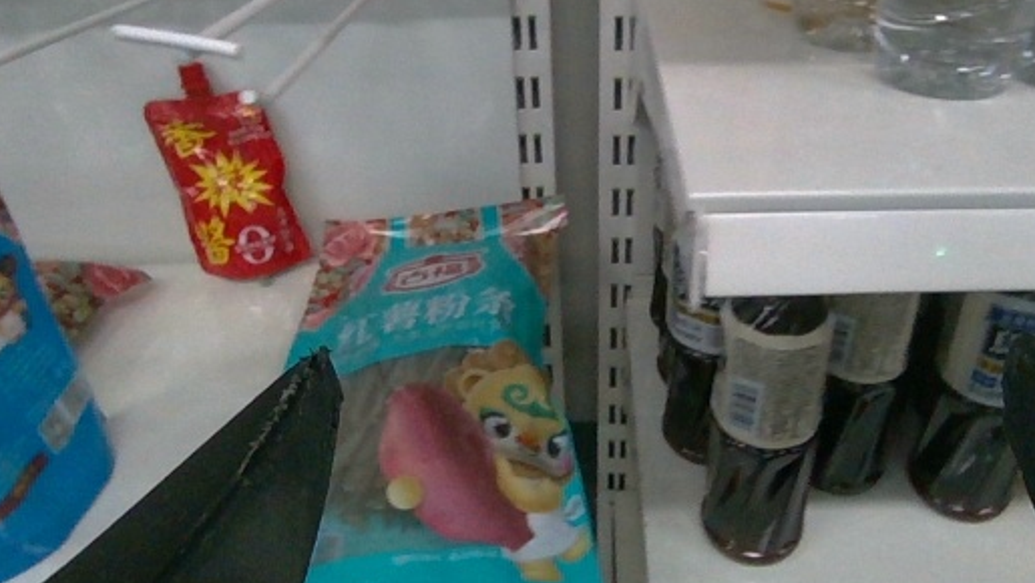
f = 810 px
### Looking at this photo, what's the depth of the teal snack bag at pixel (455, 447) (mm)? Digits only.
441

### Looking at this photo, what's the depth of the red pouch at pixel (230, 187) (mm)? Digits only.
634

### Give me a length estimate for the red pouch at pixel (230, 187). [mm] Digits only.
176

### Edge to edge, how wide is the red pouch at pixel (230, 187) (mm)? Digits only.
86

